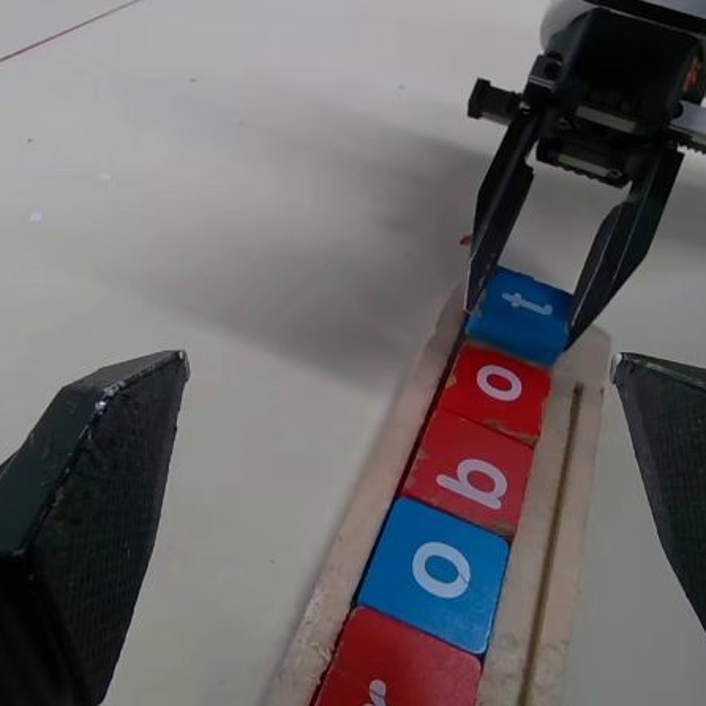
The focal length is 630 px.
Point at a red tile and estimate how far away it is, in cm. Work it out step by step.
Position in the image: (395, 672)
Edge pixels: (335, 656), (474, 656)
Size in pixels = 474 - 335 = 139 px
True size ≈ 3.1 cm
Depth = focal length × true size / size in pixels = 630 × 3.1 / 139 = 14.1 cm
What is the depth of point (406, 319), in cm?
22.4
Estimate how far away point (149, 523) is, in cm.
8.5
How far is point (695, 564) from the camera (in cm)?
7.9
